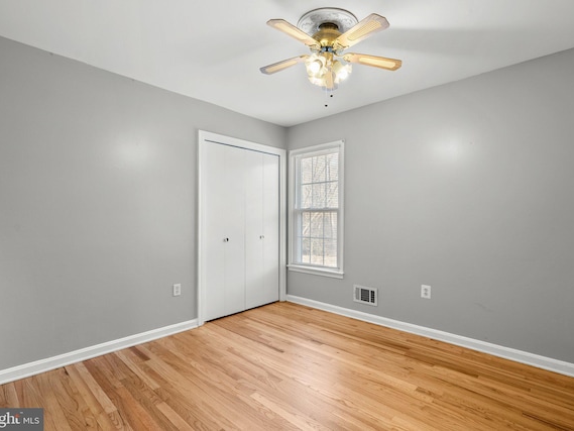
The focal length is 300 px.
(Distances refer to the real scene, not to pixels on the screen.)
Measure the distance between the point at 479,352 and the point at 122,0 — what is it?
371 cm

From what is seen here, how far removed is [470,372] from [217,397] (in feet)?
6.14

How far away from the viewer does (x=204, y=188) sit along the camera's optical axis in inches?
132

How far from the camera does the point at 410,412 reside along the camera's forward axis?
1.83 meters

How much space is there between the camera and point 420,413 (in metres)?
1.81

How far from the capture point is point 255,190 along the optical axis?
12.8ft

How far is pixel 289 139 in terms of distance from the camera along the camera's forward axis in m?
4.27

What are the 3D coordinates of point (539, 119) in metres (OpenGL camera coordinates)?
(2.01, 0.77, -2.35)

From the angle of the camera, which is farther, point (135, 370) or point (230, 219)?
point (230, 219)

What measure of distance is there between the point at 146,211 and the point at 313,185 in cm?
204

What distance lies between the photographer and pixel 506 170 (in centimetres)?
250

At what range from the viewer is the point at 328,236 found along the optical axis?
12.6ft

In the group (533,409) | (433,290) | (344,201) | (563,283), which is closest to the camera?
(533,409)

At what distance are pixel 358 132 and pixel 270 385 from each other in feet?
8.85

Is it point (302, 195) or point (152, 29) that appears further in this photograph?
point (302, 195)

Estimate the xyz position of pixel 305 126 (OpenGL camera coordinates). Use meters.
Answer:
(0.25, 1.19, -4.05)

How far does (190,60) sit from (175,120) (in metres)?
0.80

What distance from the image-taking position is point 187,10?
1894mm

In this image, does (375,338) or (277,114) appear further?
(277,114)

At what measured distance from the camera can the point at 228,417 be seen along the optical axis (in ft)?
5.96

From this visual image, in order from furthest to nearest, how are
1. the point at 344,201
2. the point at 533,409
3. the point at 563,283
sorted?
the point at 344,201
the point at 563,283
the point at 533,409

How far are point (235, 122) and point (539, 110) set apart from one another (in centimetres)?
296

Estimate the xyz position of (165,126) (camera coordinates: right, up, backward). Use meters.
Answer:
(-1.21, 0.89, -3.07)
